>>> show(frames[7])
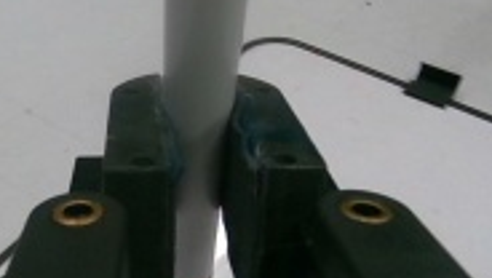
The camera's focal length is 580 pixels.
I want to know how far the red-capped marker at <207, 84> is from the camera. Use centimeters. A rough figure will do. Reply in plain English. Along the camera's viewing axis, the red-capped marker at <207, 84> is 9 centimetres out.
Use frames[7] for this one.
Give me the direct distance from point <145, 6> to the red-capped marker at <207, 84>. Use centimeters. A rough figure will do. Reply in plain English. A string stretched from point <145, 6> to the red-capped marker at <207, 84> would measure 19 centimetres.
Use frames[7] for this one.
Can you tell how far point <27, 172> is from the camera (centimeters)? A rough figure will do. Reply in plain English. Point <27, 172> sits 19 centimetres from the camera.
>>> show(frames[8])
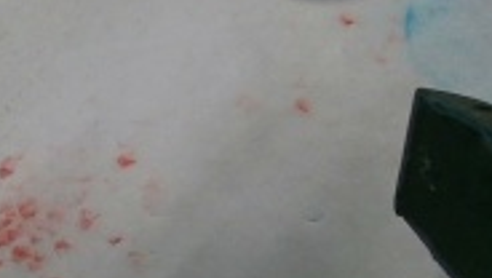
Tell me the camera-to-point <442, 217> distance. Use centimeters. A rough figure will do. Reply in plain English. Point <442, 217> has a depth from the camera of 10 centimetres.
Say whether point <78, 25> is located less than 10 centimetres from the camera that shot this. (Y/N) N
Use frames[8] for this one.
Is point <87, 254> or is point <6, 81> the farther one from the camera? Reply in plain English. Ranking point <87, 254> and point <6, 81> by depth, the farther comes out as point <6, 81>.
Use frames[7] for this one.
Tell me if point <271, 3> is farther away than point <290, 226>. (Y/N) Y
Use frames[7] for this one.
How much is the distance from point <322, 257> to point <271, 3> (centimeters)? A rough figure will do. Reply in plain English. The distance of point <322, 257> from point <271, 3> is about 22 centimetres.
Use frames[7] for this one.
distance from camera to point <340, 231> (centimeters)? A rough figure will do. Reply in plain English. Along the camera's viewing axis, point <340, 231> is 8 centimetres out.
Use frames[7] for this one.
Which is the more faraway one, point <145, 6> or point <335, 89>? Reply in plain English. Seen from the camera, of point <145, 6> and point <335, 89> the further one is point <145, 6>.
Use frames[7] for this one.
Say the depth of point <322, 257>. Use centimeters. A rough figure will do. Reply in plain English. Along the camera's viewing axis, point <322, 257> is 8 centimetres out.
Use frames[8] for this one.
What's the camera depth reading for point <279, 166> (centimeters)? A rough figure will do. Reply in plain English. Measured from the camera, point <279, 166> is 14 centimetres away.
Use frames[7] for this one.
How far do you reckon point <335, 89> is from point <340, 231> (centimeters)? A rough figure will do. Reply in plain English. The distance separating point <335, 89> and point <340, 231> is roughly 16 centimetres.
